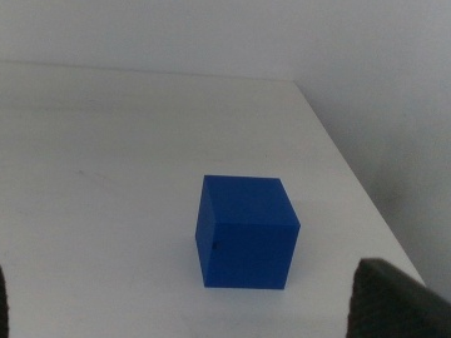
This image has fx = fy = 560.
Input: how far away is the deep-blue cube from the camera in this shot
[centimetres] Format: JSON
Output: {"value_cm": 32.1}
Input: Which way is the deep-blue cube from the fingertips, left or right, and how far, in centimetres? Format: JSON Count left as positive.
Output: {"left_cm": -4.9}
